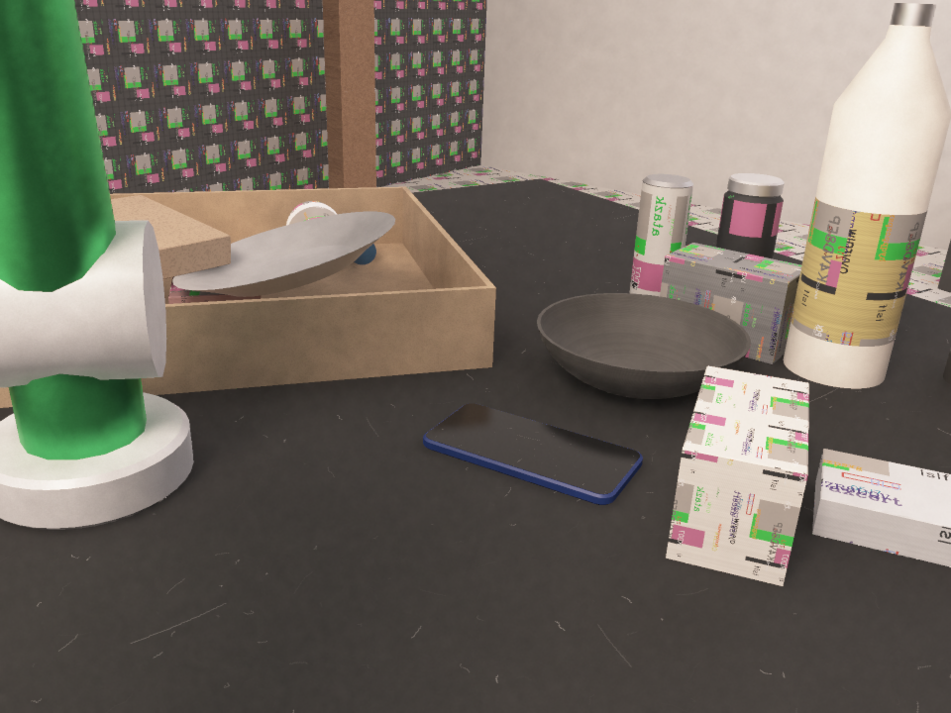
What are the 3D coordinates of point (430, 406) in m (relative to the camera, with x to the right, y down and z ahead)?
(-0.036, 0.040, 0.677)

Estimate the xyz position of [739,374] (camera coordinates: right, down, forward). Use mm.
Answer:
(179, 12, 569)

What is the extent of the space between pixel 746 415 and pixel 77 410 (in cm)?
40.6

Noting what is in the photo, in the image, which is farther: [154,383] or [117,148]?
[117,148]

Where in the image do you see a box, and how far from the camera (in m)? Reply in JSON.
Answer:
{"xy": [737, 292], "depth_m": 0.776}

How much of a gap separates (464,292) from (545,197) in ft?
2.315

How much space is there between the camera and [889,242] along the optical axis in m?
0.683

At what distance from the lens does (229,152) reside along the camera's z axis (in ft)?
11.241

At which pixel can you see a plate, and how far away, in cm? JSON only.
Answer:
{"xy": [291, 254], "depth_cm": 86.7}

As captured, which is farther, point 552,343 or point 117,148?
point 117,148

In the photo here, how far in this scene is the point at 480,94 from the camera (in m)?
4.630

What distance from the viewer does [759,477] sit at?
464mm

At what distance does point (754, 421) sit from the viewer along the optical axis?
50.7 cm

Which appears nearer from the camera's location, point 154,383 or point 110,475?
point 110,475

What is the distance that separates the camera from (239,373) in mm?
690

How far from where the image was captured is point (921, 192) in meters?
0.672

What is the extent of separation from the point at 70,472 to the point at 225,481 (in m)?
0.097

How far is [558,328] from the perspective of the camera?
0.766 m

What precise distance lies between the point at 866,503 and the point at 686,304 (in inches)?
12.05
